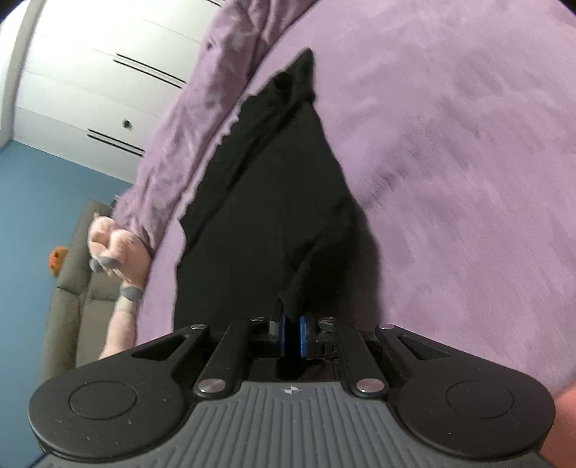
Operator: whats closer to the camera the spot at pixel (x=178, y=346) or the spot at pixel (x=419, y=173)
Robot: The spot at pixel (x=178, y=346)
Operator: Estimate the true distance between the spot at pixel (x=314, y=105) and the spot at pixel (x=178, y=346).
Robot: 28.0 cm
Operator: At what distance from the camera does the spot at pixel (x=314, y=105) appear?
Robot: 27.4 cm
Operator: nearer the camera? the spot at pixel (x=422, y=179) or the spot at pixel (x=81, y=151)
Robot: The spot at pixel (x=422, y=179)
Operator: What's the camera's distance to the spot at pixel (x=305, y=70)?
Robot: 32.0 cm
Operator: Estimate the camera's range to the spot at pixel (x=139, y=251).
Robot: 92.8 cm
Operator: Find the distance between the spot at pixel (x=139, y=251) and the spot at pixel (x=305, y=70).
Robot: 90.8 cm
